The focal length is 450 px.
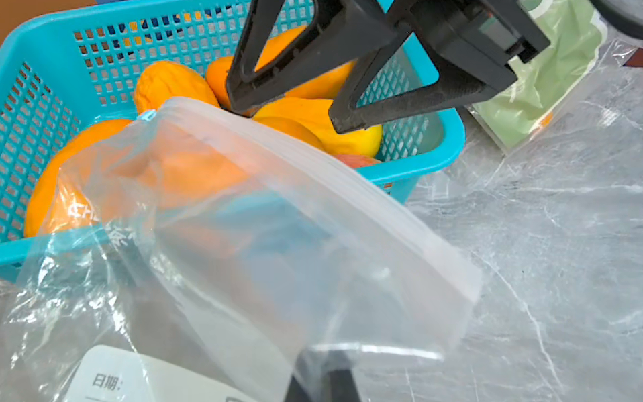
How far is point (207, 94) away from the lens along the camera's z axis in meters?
0.407

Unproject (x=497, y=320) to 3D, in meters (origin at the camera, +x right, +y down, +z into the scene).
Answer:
(0.123, 0.075, 0.333)

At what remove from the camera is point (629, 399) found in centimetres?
30.1

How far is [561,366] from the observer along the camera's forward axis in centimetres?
31.4

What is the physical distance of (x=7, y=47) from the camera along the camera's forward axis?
0.385m

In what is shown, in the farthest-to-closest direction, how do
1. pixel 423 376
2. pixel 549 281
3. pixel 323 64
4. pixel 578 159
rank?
pixel 578 159, pixel 549 281, pixel 423 376, pixel 323 64

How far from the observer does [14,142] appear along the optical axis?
1.192 feet

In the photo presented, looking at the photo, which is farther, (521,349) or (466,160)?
(466,160)

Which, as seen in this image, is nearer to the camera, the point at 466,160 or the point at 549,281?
the point at 549,281

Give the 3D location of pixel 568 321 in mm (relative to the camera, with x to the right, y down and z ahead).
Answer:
(171, 74, 329)

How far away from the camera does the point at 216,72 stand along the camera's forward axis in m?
0.434

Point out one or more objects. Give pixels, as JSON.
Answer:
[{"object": "clear plastic zip-top bag", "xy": [253, 254]}]

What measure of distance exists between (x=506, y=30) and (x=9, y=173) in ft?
1.207

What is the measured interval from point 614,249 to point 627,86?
0.655 ft

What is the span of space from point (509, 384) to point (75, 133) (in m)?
0.425

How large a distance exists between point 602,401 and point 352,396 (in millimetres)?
285

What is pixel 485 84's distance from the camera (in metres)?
0.188

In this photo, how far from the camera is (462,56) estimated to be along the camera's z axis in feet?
0.511
